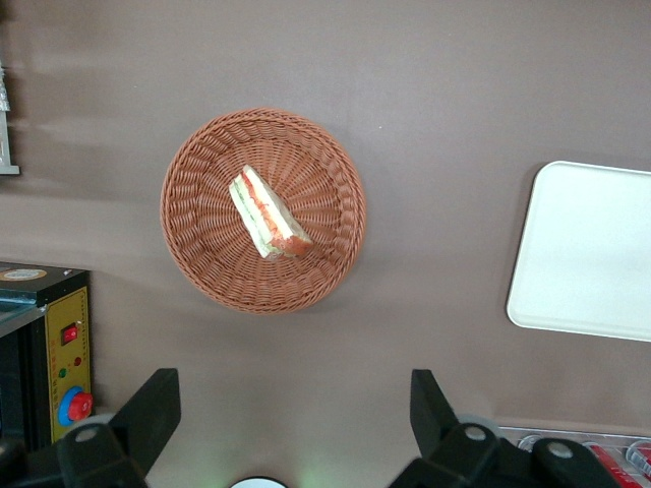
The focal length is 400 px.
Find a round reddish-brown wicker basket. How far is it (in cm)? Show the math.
Location: (203, 254)
Edges: (189, 137), (337, 284)
Size in the image = sqrt((337 - 189)^2 + (284 - 137)^2) = 209 px
True size ≈ 29.1 cm
Distance from the camera = focal length * true size / size in the image = 400 * 29.1 / 209 = 55.7 cm
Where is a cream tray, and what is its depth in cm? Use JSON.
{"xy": [590, 248], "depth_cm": 61.3}
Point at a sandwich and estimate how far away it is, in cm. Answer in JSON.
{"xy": [268, 214], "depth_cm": 51.1}
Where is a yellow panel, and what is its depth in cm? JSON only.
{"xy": [62, 357], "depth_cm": 57.7}
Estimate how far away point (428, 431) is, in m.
0.122
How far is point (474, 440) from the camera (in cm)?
10.1
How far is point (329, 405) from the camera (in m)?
0.679
